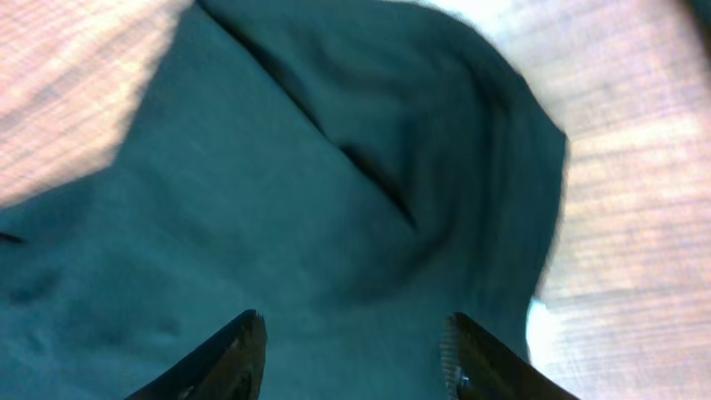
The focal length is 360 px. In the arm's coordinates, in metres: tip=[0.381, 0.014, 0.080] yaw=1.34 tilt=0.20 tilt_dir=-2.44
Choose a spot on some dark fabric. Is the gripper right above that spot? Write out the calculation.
Dark fabric: pixel (327, 190)
Going straight down, the gripper lands at: (381, 215)
Gap right in the picture ≈ -0.027 m
Gap up in the picture ≈ 0.011 m
Picture right, in the arm's axes = (cos(yaw), sin(yaw)) = (cos(1.34), sin(1.34)) = (0.229, 0.973)
Picture up, in the arm's axes = (-sin(yaw), cos(yaw)) = (-0.973, 0.229)
Move = gap right × picture right + gap up × picture up = -0.027 × (0.229, 0.973) + 0.011 × (-0.973, 0.229) = (-0.017, -0.024) m
Goal = tip + move = (0.381, 0.014) + (-0.017, -0.024) = (0.364, -0.010) m
Length of the move = √((-0.017)² + (-0.024)²) = 0.029 m
Lined up (within 0.02 m)? 0.029 ≥ 0.02, so no
